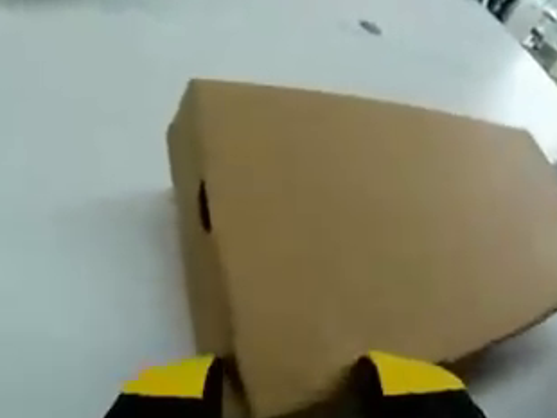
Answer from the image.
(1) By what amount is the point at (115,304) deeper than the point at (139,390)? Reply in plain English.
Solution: Just about 0.106 m.
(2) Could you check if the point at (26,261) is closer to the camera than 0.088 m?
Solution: nope
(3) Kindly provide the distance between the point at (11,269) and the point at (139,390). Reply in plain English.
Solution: Estimated: 0.150 m.
